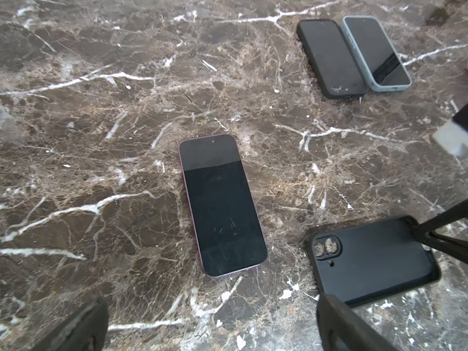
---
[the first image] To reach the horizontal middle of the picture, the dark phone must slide left.
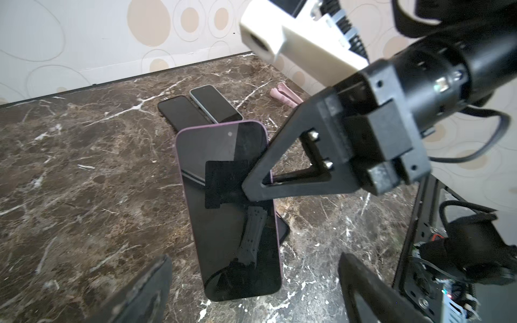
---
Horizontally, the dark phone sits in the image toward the left.
